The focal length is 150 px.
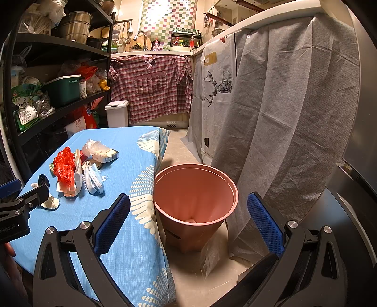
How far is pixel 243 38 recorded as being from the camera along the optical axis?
0.382 metres

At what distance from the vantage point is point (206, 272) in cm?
39.9

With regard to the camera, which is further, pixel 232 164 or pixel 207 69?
pixel 207 69

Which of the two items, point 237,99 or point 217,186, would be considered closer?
point 237,99

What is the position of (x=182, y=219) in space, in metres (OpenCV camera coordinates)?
(-0.026, 0.290, 0.604)

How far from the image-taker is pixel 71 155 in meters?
0.311

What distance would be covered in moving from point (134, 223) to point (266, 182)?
0.322 m

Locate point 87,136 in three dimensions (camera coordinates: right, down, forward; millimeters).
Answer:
(-490, -88, 572)

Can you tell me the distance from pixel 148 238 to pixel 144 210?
6.6 cm

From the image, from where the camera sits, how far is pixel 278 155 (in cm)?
29.8

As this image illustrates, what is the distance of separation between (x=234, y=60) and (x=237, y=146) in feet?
1.121

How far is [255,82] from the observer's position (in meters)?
0.378

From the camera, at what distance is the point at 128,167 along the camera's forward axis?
40.3cm

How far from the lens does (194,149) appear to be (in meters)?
1.173

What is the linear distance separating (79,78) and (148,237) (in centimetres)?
98.0

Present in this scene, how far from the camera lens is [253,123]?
425 millimetres
